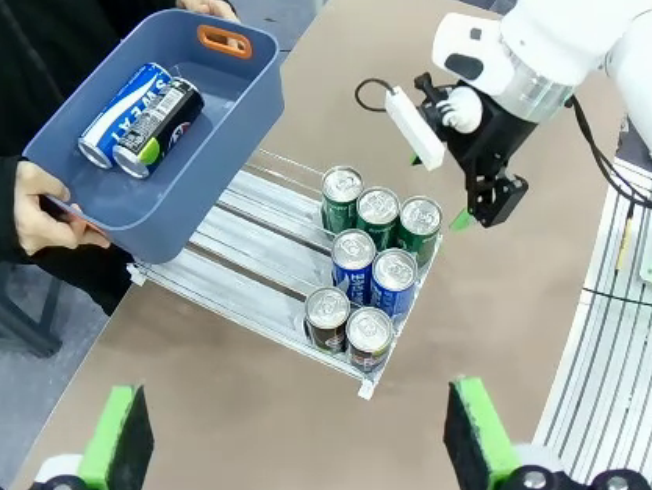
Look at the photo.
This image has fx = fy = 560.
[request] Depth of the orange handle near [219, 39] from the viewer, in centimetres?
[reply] That's 64.9 cm.
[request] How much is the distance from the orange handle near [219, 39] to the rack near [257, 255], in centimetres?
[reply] I'd say 30.8 cm.
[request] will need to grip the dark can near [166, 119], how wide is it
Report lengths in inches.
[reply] Roughly 1.9 in.
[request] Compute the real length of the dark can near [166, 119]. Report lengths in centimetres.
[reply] Somewhere around 12.4 cm.
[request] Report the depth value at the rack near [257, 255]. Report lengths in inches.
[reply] Depth: 31.4 in.
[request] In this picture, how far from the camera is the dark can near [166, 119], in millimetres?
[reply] 599 mm from the camera.
